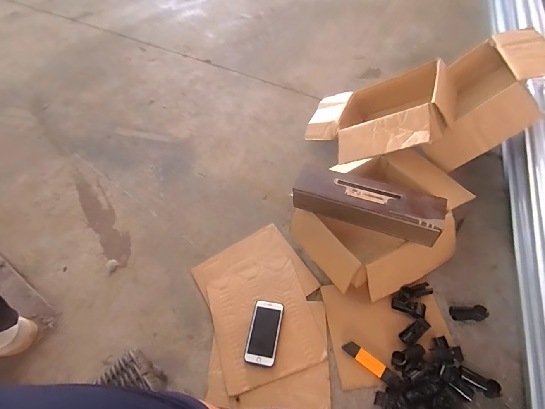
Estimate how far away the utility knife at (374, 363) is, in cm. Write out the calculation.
Edges: (345, 344), (398, 384)
Physical span across the view ~ 16.2 cm
Apparent span = sqrt((398 - 345)**2 + (384 - 344)**2) = 66 px
Focal length ~ 300 px
Depth = focal length * physical span / apparent span = 300 * 16.2 / 66 = 73.6 cm
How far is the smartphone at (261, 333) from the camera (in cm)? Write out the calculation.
Edges: (269, 301), (258, 365)
Physical span across the view ~ 17.0 cm
Apparent span = sqrt((269 - 258)**2 + (365 - 301)**2) = 65 px
Depth = focal length * physical span / apparent span = 300 * 17.0 / 65 = 78.5 cm
